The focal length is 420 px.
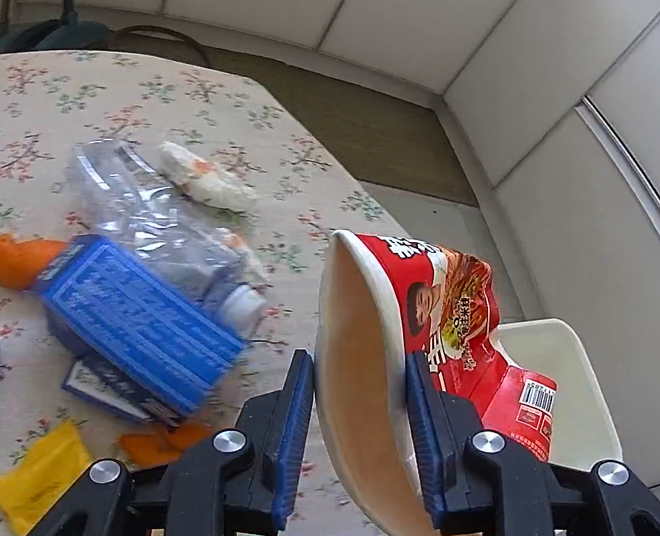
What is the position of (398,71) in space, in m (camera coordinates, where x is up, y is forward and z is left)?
(0.532, 1.025, -0.177)

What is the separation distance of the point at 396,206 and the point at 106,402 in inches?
29.11

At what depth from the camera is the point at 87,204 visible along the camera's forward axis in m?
0.251

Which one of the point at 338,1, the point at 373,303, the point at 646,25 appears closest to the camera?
the point at 373,303

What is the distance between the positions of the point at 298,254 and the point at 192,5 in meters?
0.777

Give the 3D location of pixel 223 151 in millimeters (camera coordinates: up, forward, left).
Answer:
(108, 371, 101)

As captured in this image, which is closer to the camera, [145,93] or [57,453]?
[57,453]

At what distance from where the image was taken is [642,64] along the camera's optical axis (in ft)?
1.774

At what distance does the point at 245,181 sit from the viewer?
1.206 feet

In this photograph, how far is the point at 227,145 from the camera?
37.7cm

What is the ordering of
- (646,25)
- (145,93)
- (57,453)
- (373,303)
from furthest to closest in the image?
(646,25)
(145,93)
(57,453)
(373,303)

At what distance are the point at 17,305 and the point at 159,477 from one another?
0.229 meters

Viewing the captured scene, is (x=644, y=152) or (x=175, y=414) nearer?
(x=175, y=414)

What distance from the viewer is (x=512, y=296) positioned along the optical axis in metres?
0.869

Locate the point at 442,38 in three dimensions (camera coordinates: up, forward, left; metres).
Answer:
(0.601, 0.939, -0.284)

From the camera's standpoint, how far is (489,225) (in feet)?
3.181

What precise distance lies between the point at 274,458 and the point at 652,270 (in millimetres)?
720

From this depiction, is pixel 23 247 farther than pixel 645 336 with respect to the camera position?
No

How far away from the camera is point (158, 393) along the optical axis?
19.2 centimetres

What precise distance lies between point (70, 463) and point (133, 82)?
34.5 cm

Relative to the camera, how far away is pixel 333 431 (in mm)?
112

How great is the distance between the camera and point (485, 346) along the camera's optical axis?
0.159 m

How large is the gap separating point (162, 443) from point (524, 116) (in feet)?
3.049
